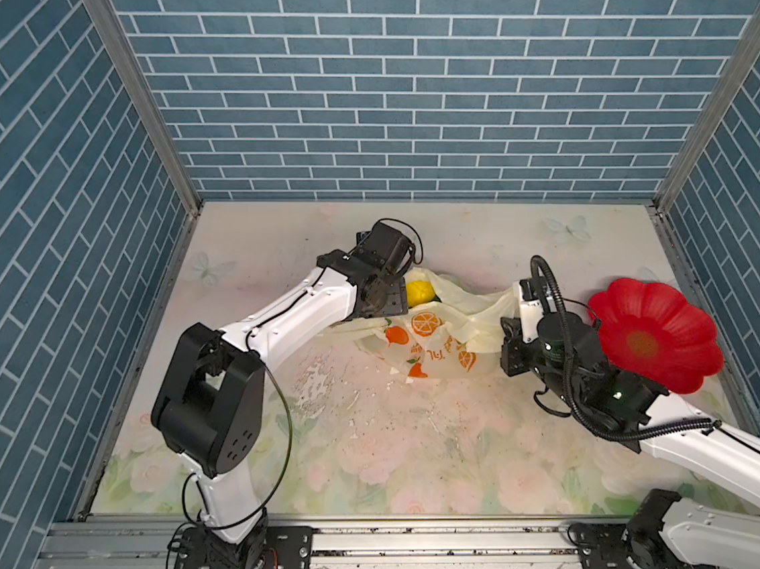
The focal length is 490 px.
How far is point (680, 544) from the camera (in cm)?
61.9
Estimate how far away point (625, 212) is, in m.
1.235
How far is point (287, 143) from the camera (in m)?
1.132
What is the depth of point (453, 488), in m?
0.817
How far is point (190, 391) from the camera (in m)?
0.507
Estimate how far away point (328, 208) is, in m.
1.227
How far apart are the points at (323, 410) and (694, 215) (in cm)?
94.2
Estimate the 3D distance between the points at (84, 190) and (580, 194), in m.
1.085
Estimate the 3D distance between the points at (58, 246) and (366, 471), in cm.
62.2
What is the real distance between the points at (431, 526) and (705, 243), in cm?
84.6
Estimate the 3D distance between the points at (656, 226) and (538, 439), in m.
0.652
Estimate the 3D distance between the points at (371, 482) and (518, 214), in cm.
70.7
